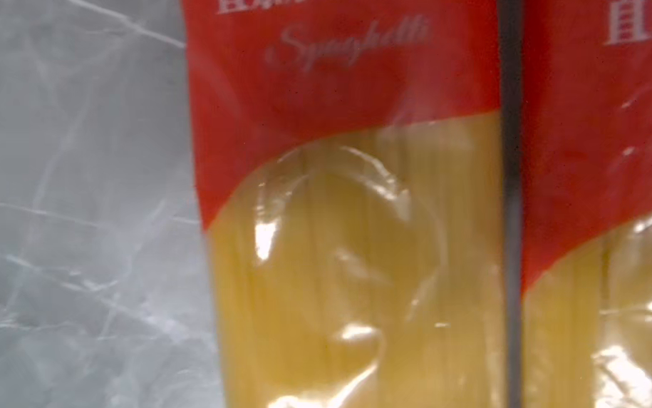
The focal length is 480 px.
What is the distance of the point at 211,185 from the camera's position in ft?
0.447

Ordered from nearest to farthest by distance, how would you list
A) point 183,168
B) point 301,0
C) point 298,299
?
point 301,0, point 298,299, point 183,168

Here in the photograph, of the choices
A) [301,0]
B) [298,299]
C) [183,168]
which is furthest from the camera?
[183,168]

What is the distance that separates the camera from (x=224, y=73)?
0.411 ft

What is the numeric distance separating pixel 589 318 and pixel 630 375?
0.015 metres

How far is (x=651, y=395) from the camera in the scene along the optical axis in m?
0.129

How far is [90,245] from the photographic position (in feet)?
0.552

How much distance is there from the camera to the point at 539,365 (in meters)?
0.141

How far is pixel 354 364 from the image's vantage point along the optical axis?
0.138m

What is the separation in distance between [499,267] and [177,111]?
10.8cm

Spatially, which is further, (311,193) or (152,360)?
(152,360)

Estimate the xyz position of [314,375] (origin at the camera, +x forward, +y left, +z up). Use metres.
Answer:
(0.140, 0.004, -0.046)

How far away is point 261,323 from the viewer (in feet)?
0.462

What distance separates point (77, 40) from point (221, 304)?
98 millimetres

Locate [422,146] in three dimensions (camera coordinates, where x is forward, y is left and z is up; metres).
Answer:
(0.123, -0.023, 0.013)

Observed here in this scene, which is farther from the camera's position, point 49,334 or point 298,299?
point 49,334

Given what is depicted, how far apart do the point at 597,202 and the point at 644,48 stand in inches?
1.31

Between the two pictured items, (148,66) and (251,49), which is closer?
(251,49)

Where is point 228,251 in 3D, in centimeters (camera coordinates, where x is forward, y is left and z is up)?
(13.9, 2.9, -1.3)

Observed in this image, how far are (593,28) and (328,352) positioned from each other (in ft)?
0.324

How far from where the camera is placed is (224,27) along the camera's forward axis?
0.121 metres

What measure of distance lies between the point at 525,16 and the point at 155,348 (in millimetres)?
155

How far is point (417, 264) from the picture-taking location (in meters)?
0.131
